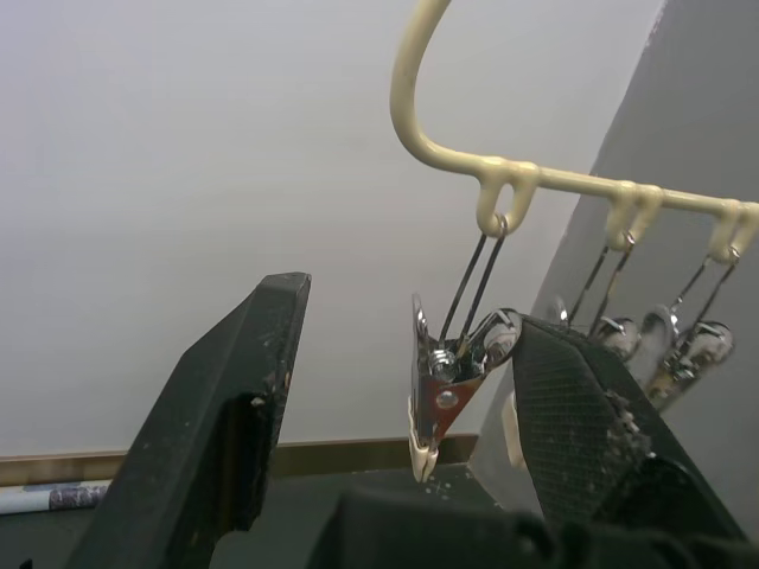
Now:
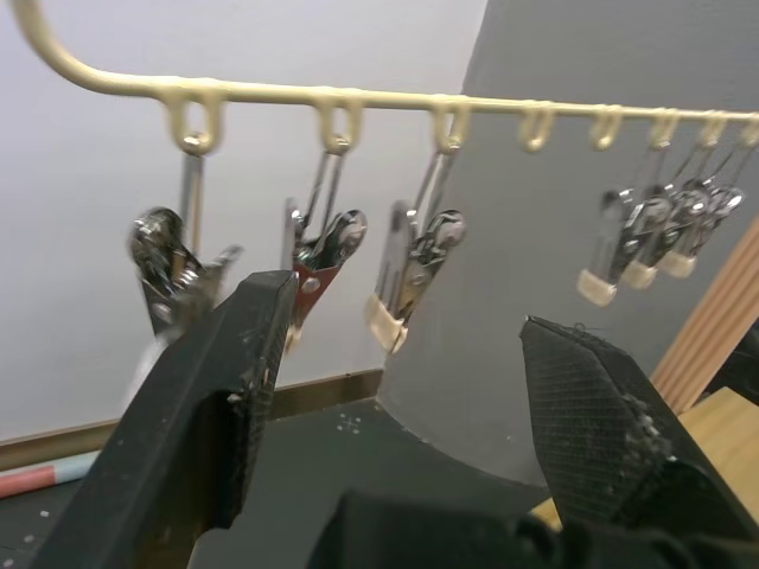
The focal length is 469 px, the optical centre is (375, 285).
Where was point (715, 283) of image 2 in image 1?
out of view
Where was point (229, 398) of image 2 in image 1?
on the gripper
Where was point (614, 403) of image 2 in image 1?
on the gripper
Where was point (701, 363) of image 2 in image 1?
out of view
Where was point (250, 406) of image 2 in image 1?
on the gripper
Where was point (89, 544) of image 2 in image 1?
on the gripper
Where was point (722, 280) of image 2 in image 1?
out of view
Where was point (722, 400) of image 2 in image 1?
out of view
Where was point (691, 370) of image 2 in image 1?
out of view
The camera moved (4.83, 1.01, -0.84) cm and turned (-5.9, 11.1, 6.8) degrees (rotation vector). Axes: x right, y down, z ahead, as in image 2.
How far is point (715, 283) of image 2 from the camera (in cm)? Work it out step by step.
Same point in image 1: out of view, so can't triangulate
Estimated depth ~ 44.4 cm
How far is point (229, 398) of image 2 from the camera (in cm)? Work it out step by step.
Same point in image 1: it moves with the camera, so can't triangulate
Estimated depth ~ 6.3 cm
